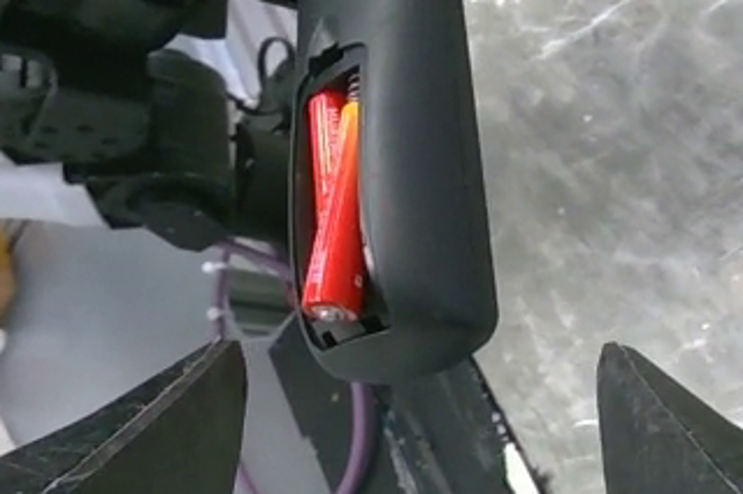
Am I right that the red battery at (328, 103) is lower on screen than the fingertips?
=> Nope.
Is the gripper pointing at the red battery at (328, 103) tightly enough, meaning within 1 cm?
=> Nope.
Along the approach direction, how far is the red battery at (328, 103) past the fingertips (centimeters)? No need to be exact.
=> About 6 cm.
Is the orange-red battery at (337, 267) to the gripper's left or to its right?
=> Left.
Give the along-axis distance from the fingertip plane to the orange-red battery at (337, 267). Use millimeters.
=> About 23 mm.
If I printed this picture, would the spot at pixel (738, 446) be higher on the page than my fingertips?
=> Nope.
